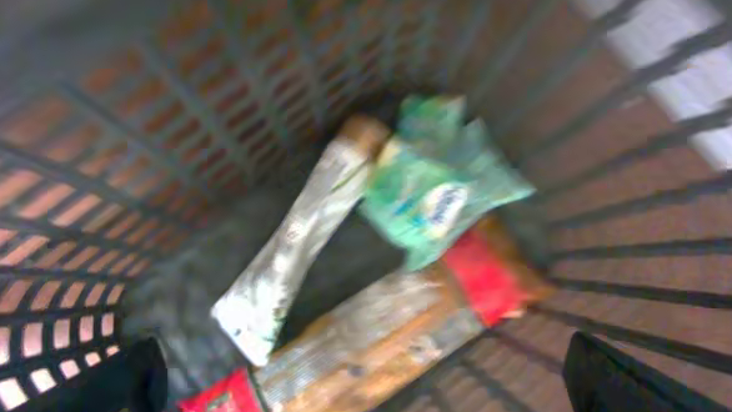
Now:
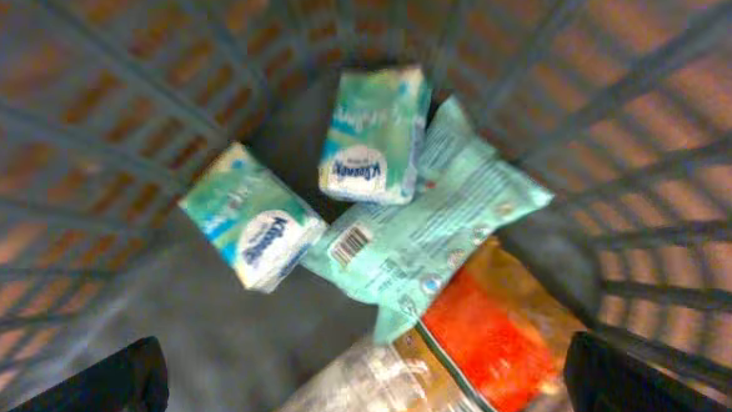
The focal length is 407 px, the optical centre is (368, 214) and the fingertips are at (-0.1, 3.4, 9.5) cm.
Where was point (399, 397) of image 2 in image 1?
[423, 302]
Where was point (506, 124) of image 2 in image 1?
[512, 139]
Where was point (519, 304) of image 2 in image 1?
[504, 255]
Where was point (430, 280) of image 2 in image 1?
[449, 232]
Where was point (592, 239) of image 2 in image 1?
[555, 222]
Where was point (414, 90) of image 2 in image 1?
[457, 110]
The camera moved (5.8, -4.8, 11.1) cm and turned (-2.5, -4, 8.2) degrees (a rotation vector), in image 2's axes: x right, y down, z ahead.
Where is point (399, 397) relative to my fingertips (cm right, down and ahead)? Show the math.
Match in image 1: (423, 302)
Lens distortion: small
Corrected for the turn = (423, 302) rotated by (2.5, 4, -8.2) degrees = (462, 274)
Parallax in y = 274 - 397 = -123 px
Pixels from centre = 274 - 214 = 60 px
Depth = (focal length * move down - pixels from centre * move ahead) / parallax = (407 * (-4.8) - 60 * 11.1) / (-123) = (-1953.6 - 666) / (-123) = -2619.6 / (-123) = 21.3 cm
Right of the camera = (x - centre x) * depth / focal length = (399 - 368) * 21.3 / 407 = 1.6 cm
Down from the camera = (y - centre y) * depth / focal length = (397 - 214) * 21.3 / 407 = 9.6 cm
From the fingertips = (right, down, depth) - fingertips = (1.6, 9.6, 21.3) - (-0.1, 3.4, 9.5) = (1.7, 6.2, 11.8) cm
Between the fingers? no
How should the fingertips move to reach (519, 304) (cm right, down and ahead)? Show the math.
Match in image 1: (504, 255)
Lens distortion: small
Corrected for the turn = (504, 255) rotated by (2.5, 4, -8.2) degrees = (539, 216)
Parallax in y = 216 - 304 = -88 px
Pixels from centre = 216 - 214 = 2 px
Depth = (focal length * move down - pixels from centre * move ahead) / parallax = (407 * (-4.8) - 2 * 11.1) / (-88) = (-1953.6 - 22.2) / (-88) = -1975.8 / (-88) = 22.5 cm
Right of the camera = (x - centre x) * depth / focal length = (519 - 368) * 22.5 / 407 = 8.3 cm
Down from the camera = (y - centre y) * depth / focal length = (304 - 214) * 22.5 / 407 = 5.0 cm
From the fingertips = (right, down, depth) - fingertips = (8.3, 5.0, 22.5) - (-0.1, 3.4, 9.5) = (8.4, 1.6, 13.0) cm
Between the fingers? no
